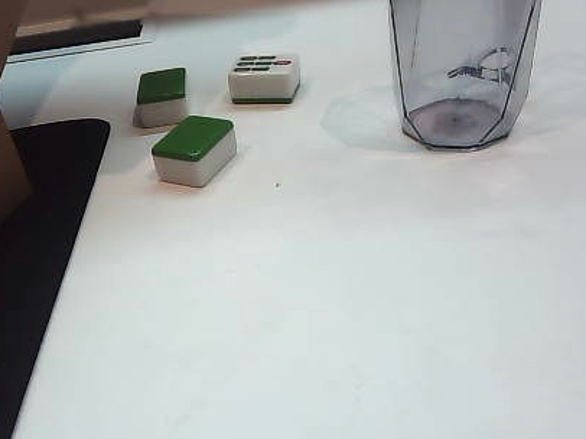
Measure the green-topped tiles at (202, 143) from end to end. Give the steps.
Real size ≈ 5.3 cm
Edges: (163, 178), (229, 120)
Size in pixels = √((229 - 163)² + (178 - 120)²) = 88 px
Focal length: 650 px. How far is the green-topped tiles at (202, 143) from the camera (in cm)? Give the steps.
Distance from the camera = focal length · real size / size in pixels = 650 · 5.3 / 88 = 39.1 cm
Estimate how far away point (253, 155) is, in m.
0.400
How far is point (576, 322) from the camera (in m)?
0.261
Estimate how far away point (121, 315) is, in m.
0.301
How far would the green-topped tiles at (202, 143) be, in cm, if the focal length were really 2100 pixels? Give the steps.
Distance from the camera = focal length · real size / size in pixels = 2100 · 5.3 / 88 = 126.5 cm
